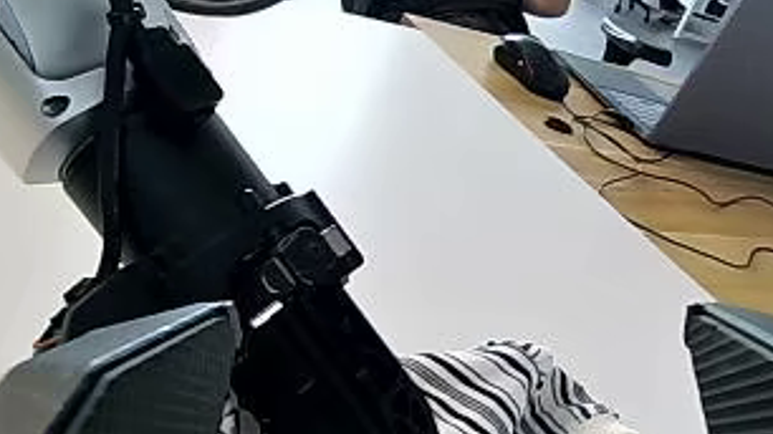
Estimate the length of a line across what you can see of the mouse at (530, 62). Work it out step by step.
Actual span ~ 9.3 cm
Edge pixels: (502, 38), (568, 94)
Span in pixels = sqrt((568 - 502)**2 + (94 - 38)**2) = 87 px
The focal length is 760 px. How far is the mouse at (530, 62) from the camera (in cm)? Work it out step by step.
Distance = focal length * actual span / span in pixels = 760 * 9.3 / 87 = 81.2 cm
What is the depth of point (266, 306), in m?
0.207
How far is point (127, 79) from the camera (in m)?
0.202
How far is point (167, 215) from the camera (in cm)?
20.1
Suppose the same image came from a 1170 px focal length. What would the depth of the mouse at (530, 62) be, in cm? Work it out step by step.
Distance = focal length * actual span / span in pixels = 1170 * 9.3 / 87 = 125.1 cm
